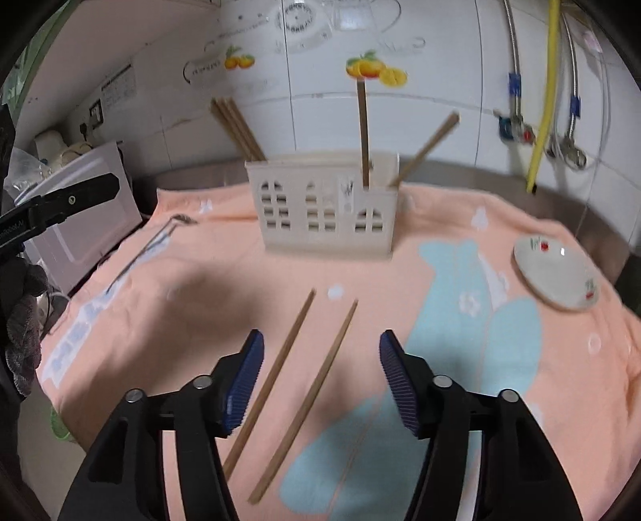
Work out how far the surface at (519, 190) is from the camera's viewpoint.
32.1 centimetres
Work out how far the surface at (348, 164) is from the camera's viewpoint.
25.7 centimetres
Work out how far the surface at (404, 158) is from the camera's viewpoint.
37.0 centimetres
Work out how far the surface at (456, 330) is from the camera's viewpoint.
24.0 centimetres
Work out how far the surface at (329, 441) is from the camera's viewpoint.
16.9 centimetres
